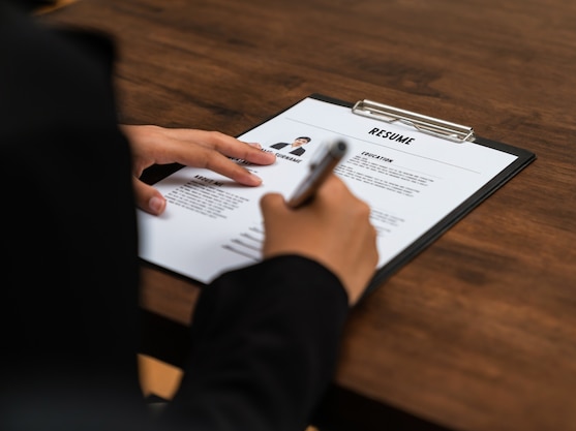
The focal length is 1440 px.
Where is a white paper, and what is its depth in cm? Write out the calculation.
Position in the image: (367, 170)
Endpoints: (141, 225), (516, 157)
Apparent size = sqrt((516 - 141)**2 + (225 - 157)**2) = 381 px
Real size ~ 31.1 cm
Depth = focal length * real size / apparent size = 1440 * 31.1 / 381 = 117.5 cm
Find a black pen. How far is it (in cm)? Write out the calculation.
Position in the image: (317, 173)
Endpoints: (292, 207), (342, 141)
Apparent size = sqrt((342 - 292)**2 + (207 - 141)**2) = 83 px
Real size ~ 6.0 cm
Depth = focal length * real size / apparent size = 1440 * 6.0 / 83 = 104.1 cm
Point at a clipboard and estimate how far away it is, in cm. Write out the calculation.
Position in the image: (346, 112)
Endpoints: (142, 223), (529, 152)
Apparent size = sqrt((529 - 142)**2 + (223 - 152)**2) = 393 px
Real size ~ 34.3 cm
Depth = focal length * real size / apparent size = 1440 * 34.3 / 393 = 125.7 cm
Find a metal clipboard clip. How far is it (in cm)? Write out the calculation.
Position in the image: (415, 121)
Endpoints: (353, 105), (474, 136)
Apparent size = sqrt((474 - 353)**2 + (136 - 105)**2) = 125 px
Real size ~ 11.2 cm
Depth = focal length * real size / apparent size = 1440 * 11.2 / 125 = 129.0 cm
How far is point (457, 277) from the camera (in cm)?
107.3
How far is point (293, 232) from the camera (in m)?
1.030
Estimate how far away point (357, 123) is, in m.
1.289
